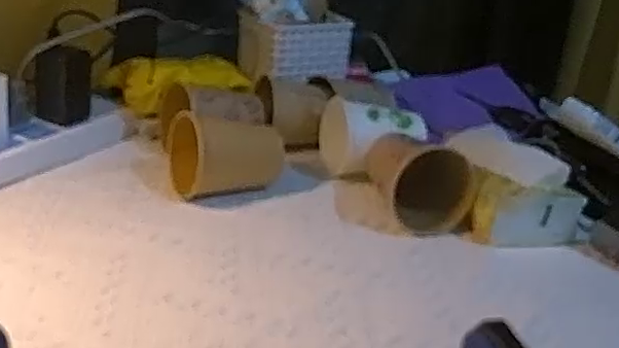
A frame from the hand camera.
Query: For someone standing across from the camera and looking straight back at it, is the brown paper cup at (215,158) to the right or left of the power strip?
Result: left
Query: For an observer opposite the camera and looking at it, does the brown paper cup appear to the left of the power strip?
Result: yes
